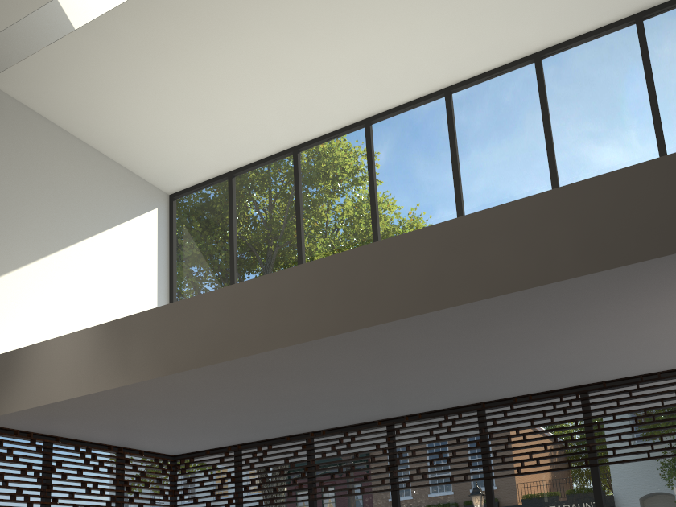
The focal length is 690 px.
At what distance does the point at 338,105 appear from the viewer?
7327mm

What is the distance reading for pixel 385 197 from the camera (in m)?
7.09

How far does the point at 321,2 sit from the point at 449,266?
3.21m

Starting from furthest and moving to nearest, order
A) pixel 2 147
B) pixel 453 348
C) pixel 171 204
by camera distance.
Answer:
pixel 171 204 → pixel 2 147 → pixel 453 348

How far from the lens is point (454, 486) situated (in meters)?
5.63

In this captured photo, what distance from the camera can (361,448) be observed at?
6204mm

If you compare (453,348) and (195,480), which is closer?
(453,348)

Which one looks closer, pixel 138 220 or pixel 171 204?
pixel 138 220

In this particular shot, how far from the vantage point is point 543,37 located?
21.7 feet

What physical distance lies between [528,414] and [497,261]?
2.32 meters

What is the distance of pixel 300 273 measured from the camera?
14.1 feet

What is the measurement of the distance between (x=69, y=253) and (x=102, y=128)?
1.34m

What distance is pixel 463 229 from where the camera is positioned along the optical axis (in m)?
3.84

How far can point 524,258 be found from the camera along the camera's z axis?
3599 millimetres

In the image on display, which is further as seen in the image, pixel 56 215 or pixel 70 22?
pixel 56 215

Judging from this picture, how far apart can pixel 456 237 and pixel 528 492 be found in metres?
2.63

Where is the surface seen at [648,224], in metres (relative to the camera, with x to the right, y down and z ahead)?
(1.47, -0.13, 3.35)

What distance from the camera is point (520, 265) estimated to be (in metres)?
3.60

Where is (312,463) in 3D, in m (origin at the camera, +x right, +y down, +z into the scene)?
(-0.25, 1.96, 6.34)

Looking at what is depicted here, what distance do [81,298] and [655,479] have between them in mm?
5431

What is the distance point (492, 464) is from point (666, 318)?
81.8 inches

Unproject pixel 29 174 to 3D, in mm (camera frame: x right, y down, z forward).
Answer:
(-2858, -692, 6899)

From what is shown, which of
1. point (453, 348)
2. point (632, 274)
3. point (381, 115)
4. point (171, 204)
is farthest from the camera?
point (171, 204)
